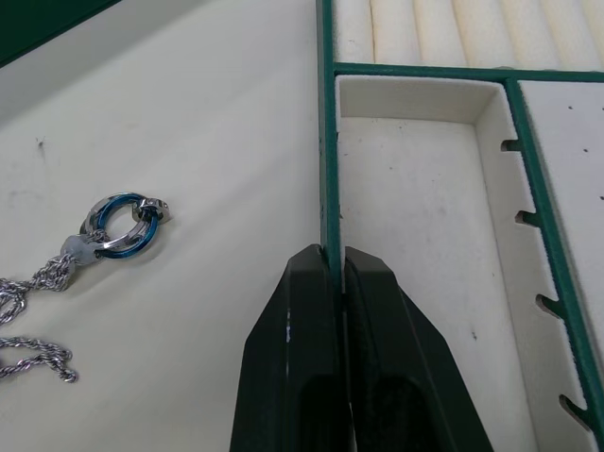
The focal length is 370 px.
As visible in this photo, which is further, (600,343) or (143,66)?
(143,66)

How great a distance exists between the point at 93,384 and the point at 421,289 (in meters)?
0.092

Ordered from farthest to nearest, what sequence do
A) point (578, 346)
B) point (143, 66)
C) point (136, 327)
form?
1. point (143, 66)
2. point (136, 327)
3. point (578, 346)

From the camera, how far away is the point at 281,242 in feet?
0.368

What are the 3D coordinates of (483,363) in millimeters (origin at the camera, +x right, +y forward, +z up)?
(48, 97, -37)

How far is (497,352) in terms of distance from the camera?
0.319 ft

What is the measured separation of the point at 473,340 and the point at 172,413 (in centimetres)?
8.2

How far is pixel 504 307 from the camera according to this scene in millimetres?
101

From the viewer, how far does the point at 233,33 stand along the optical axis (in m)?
0.150

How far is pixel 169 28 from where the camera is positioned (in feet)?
0.499

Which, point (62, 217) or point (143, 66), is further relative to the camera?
point (143, 66)

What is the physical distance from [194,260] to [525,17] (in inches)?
5.50

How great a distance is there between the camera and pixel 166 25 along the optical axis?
0.153m

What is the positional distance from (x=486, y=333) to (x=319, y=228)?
5.5cm

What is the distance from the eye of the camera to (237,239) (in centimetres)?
11.3

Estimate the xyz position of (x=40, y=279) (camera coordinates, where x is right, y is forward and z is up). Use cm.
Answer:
(-7.6, 10.5, -1.6)

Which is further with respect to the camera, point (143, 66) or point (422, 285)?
point (143, 66)

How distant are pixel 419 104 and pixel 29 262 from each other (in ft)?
0.426

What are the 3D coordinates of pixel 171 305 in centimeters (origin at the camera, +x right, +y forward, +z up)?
(-3.7, 10.5, -2.3)

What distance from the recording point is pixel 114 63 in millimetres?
144

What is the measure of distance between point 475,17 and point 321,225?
92 mm

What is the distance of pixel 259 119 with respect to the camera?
131mm

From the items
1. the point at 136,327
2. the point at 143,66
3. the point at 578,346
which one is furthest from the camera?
the point at 143,66
